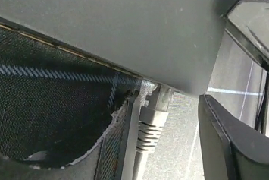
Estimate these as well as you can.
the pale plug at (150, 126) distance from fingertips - 1.6 centimeters
